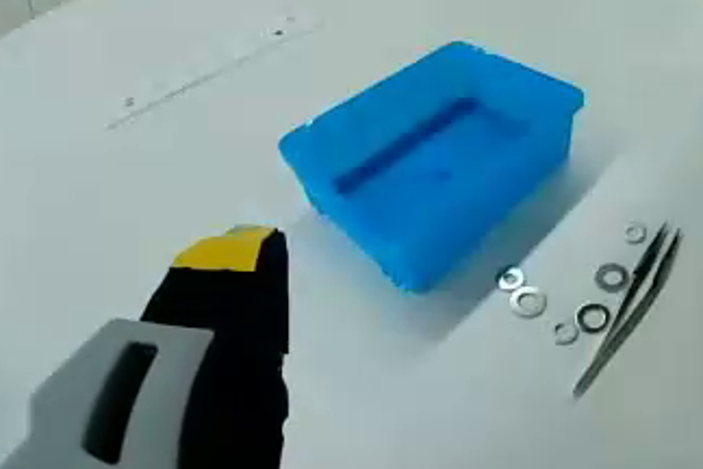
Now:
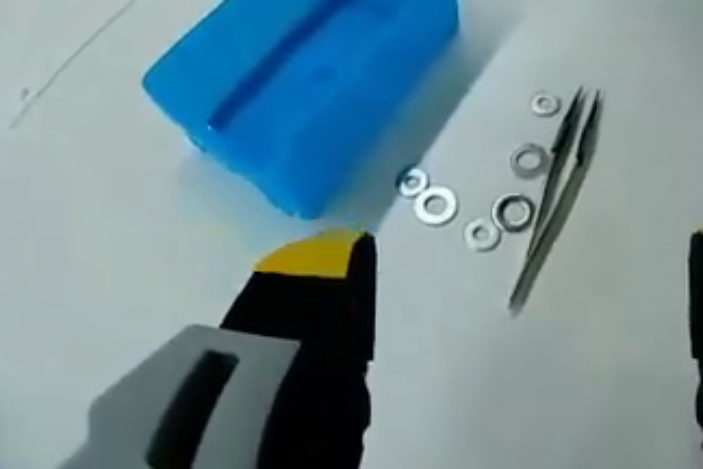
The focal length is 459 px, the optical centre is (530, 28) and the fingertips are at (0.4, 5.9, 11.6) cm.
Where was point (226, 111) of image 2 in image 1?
[350, 183]
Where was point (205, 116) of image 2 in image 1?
[330, 184]
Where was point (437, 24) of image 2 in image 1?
[551, 151]
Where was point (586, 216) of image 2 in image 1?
[652, 328]
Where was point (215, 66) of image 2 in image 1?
[348, 144]
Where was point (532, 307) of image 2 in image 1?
[593, 393]
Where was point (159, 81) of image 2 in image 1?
[295, 146]
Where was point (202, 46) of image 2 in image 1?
[340, 125]
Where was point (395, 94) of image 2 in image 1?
[507, 203]
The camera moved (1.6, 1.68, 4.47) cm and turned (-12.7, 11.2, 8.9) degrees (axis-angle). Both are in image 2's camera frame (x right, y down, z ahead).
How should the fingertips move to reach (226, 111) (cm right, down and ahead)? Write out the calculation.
Match in image 1: (350, 183)
Lens distortion: too large to triangulate
Depth ≈ 22.7 cm
Right of the camera ≈ -18.1 cm
Down from the camera ≈ 4.9 cm
From the fingertips = (right, down, depth) - fingertips = (-18.1, 4.9, 22.7) - (0.4, 5.9, 11.6) = (-18.5, -1.0, 11.1) cm
Between the fingers? no
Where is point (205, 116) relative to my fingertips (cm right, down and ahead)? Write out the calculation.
Match in image 1: (330, 184)
Lens distortion: too large to triangulate
Depth ≈ 21.9 cm
Right of the camera ≈ -19.3 cm
Down from the camera ≈ 5.2 cm
From the fingertips = (right, down, depth) - fingertips = (-19.3, 5.2, 21.9) - (0.4, 5.9, 11.6) = (-19.7, -0.7, 10.3) cm
Between the fingers? no
